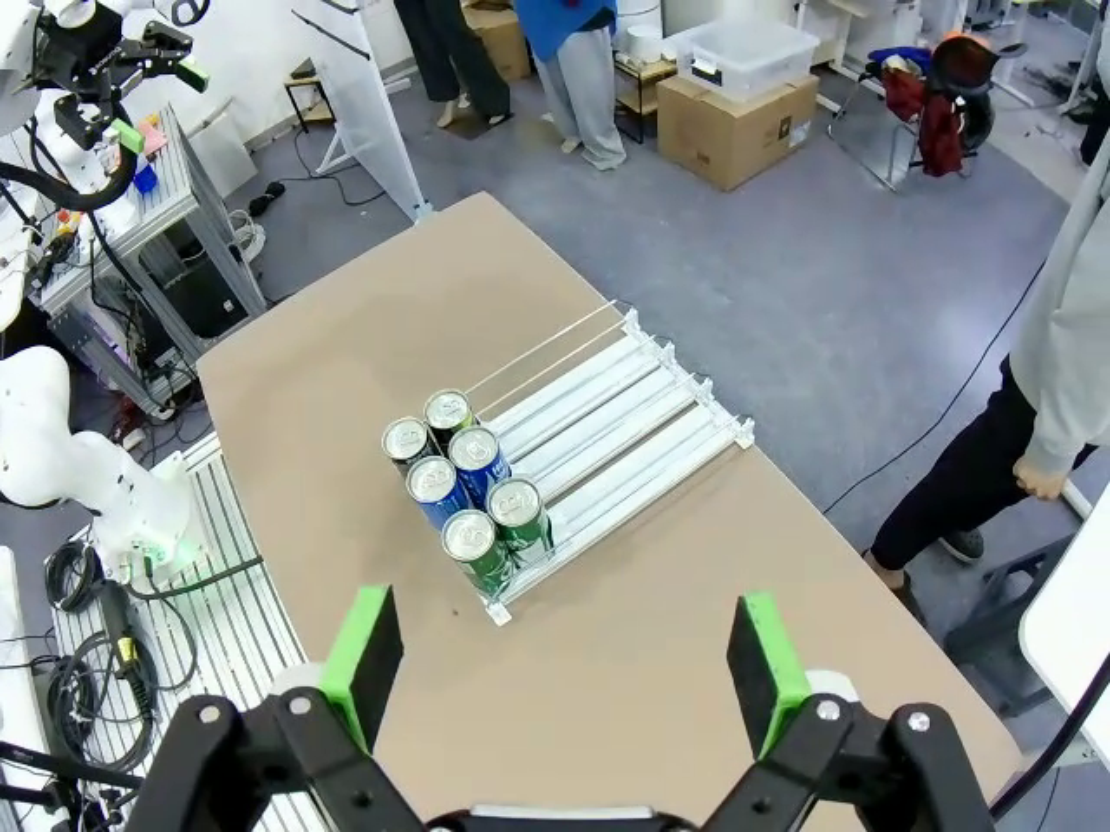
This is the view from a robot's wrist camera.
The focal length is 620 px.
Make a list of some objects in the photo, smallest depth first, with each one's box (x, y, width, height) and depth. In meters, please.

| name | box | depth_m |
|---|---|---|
| green soda can | [442, 510, 71, 88] | 0.581 |
| green soda can | [487, 477, 66, 88] | 0.591 |
| blue soda can | [406, 456, 64, 74] | 0.615 |
| blue soda can | [447, 426, 65, 82] | 0.623 |
| white can rack | [479, 309, 275, 317] | 0.774 |
| black chair | [944, 534, 130, 184] | 1.139 |
| white board | [293, 0, 137, 222] | 1.693 |
| black chair | [827, 36, 200, 156] | 1.695 |
| dark red cloth | [883, 69, 80, 108] | 1.927 |
| cardboard box | [659, 76, 158, 115] | 2.079 |
| clear plastic bin | [669, 17, 151, 84] | 2.089 |
| small wooden stool | [614, 52, 62, 92] | 2.298 |
| cardboard box | [463, 0, 68, 81] | 2.600 |
| small wooden stool | [284, 75, 51, 57] | 2.901 |

